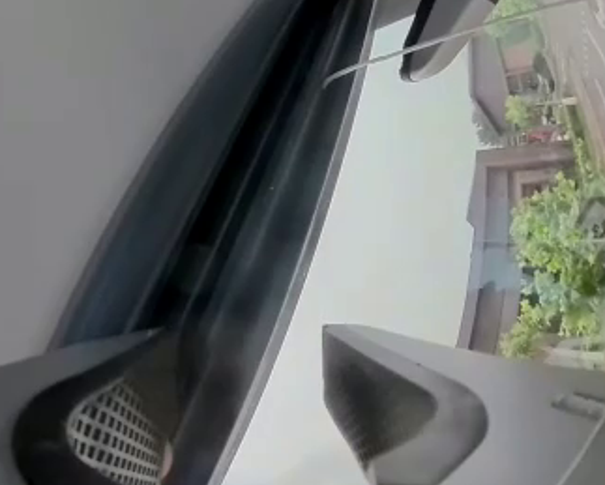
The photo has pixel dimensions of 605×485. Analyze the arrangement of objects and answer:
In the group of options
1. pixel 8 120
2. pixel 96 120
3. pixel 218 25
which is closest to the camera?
pixel 8 120

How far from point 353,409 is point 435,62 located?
151mm

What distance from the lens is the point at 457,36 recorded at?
0.335 feet

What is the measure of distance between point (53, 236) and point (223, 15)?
0.265 m

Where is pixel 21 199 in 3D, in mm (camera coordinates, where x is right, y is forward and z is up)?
(-177, 125, 20)

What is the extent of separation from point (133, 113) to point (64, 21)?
3.60 inches

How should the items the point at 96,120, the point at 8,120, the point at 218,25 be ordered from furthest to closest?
the point at 218,25
the point at 96,120
the point at 8,120

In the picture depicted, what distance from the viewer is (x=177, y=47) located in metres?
0.194

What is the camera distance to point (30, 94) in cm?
11.6

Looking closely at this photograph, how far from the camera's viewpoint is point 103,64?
15.0 cm

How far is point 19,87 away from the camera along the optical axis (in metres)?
0.109

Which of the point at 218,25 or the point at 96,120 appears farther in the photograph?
the point at 218,25

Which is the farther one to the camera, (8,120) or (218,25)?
(218,25)

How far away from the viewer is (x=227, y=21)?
0.757 feet

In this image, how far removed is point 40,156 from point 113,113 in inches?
2.47

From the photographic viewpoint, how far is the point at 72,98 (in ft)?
0.453

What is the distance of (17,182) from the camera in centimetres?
12.2

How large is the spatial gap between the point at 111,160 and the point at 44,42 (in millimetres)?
103

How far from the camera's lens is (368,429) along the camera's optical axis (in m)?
0.096

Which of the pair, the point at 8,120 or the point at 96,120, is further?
the point at 96,120

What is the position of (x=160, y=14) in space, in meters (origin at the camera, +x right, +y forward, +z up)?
(-0.118, 0.175, 0.198)

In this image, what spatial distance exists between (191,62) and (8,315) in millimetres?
251

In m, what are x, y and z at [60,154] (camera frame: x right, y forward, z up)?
(-0.161, 0.141, 0.054)
